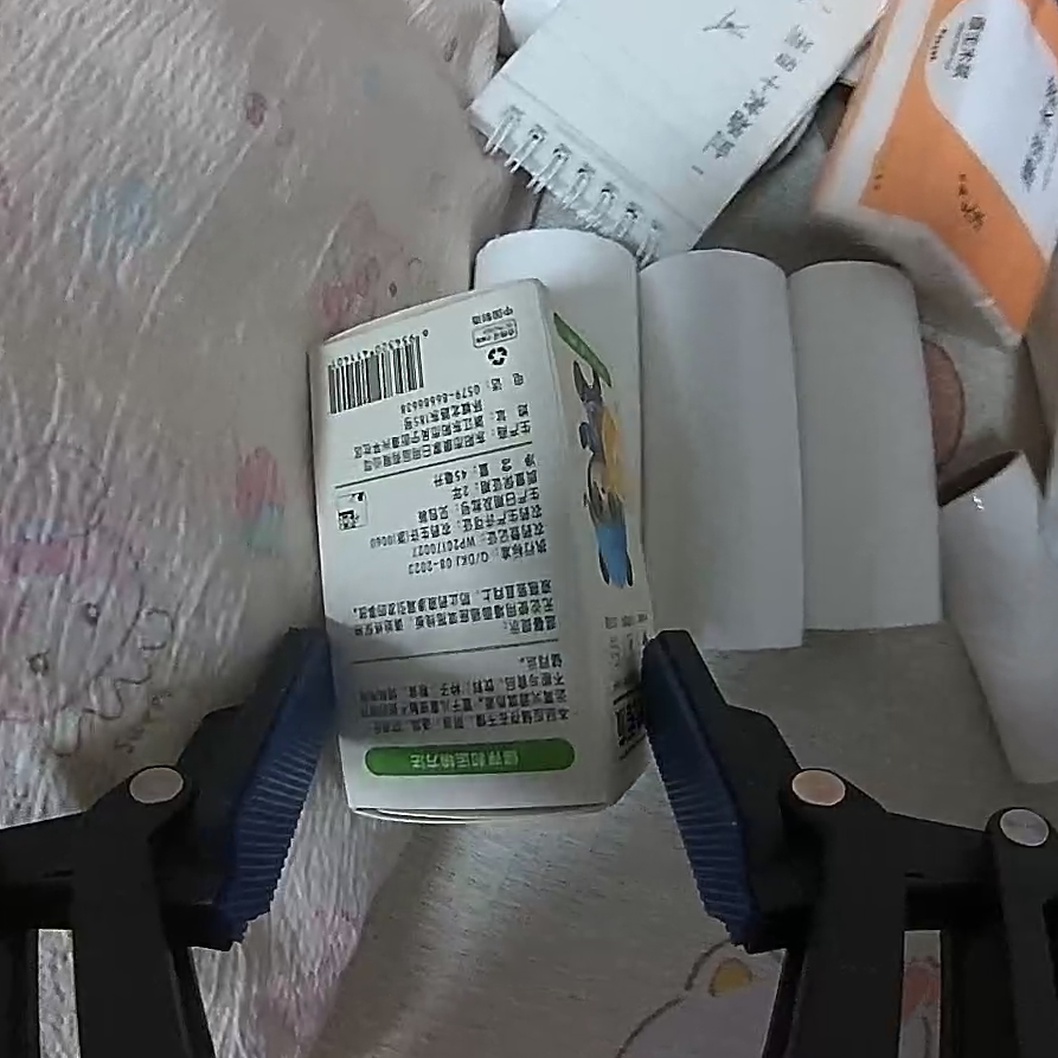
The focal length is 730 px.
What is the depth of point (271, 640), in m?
0.11
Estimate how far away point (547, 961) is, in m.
0.18
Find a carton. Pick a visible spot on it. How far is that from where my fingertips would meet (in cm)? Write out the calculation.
Where the fingertips would meet: at (503, 656), depth: about 13.1 cm
Carton: at (476, 502), depth: about 11.0 cm
Forward = object depth - fingertip depth = 11.0 - 13.1 = -2.1 cm
Right of the fingertips: about -0.4 cm
Down from the fingertips: about -2.9 cm
Total distance = sqrt(forward^2 + right^2 + down^2) = sqrt((-2.1)^2 + (-0.4)^2 + (-2.9)^2) = 3.6 cm
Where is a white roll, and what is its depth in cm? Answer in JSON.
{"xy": [713, 311], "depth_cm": 16.7}
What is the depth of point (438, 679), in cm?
10.7
